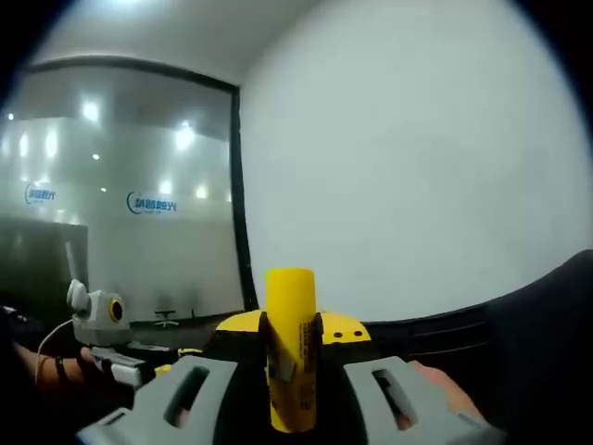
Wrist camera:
How much distance separates the camera from the spot at column 450, row 307, in mm? Just the number.
Answer:
317
From where the camera is, is the spot at column 296, row 242 the more distant one compared to the spot at column 229, row 206? Reply YES or NO.
Answer:
NO.
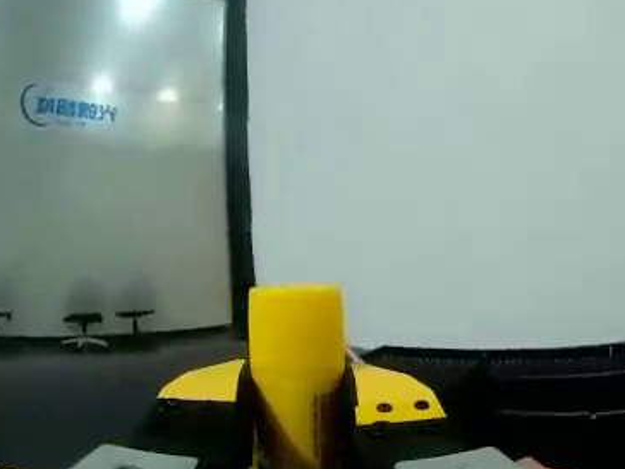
How much distance separates the camera from the spot at column 454, row 243, in mm? Just the number.
Answer:
492
From where the camera is, is the spot at column 19, row 153 the more distant one compared to the spot at column 576, row 6? Reply YES or NO.
Answer:
YES.
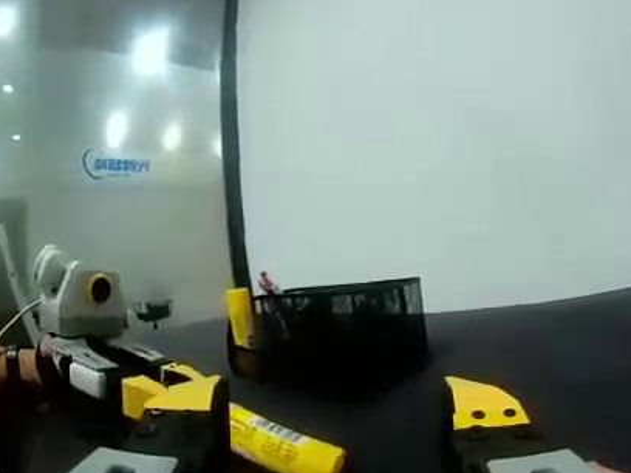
How much distance separates the camera from the spot at column 299, row 207, in mm? Just the number.
Answer:
951
From where the camera is, is the spot at column 183, row 291 the more distant one compared to the spot at column 582, row 209? Reply YES or NO.
Answer:
YES.
